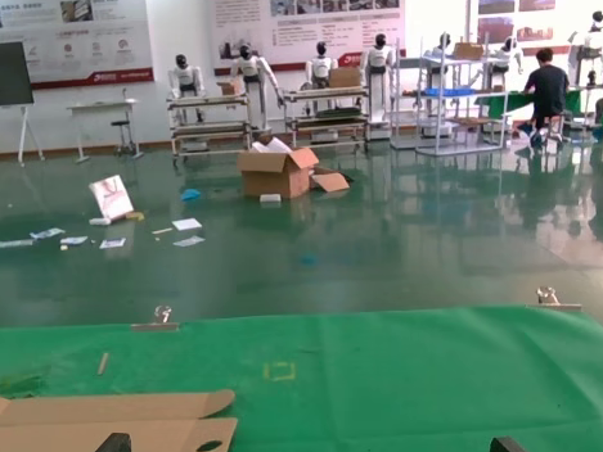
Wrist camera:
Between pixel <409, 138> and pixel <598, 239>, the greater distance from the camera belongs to pixel <409, 138>.
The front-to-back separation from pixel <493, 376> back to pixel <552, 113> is 5.3 meters.
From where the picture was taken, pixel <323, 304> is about 2.7 meters away.
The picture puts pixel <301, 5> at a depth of 6.5 meters.
